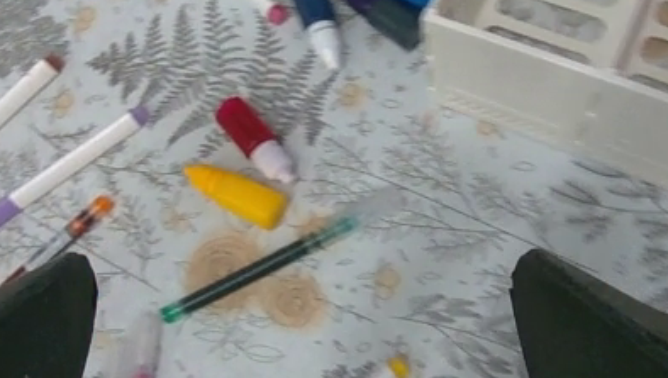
**Question:** Depth estimate for the spot at pixel (204, 33), please. A rough figure will do. Answer in a sentence.
**Answer:** In camera coordinates, the spot at pixel (204, 33) has a depth of 445 mm.

**Question:** How far away does the spot at pixel (85, 294) sit from the point where this was shot? A rough figure will do. Answer in a sentence.
**Answer:** From the lens, the spot at pixel (85, 294) is about 142 mm away.

**Question:** Less than 500 mm from the camera: is that where the spot at pixel (351, 204) is?
**Answer:** Yep

**Question:** Can you tell how far the spot at pixel (614, 155) is from the camera? A rough figure will do. Answer in a sentence.
**Answer:** The camera's distance to the spot at pixel (614, 155) comes out to 368 mm.

**Question:** which of the spot at pixel (428, 34) and the spot at pixel (616, 65) does the camera see from farther away
Answer in a sentence.
**Answer:** Of the spot at pixel (428, 34) and the spot at pixel (616, 65), the one farther from the camera is the spot at pixel (616, 65).

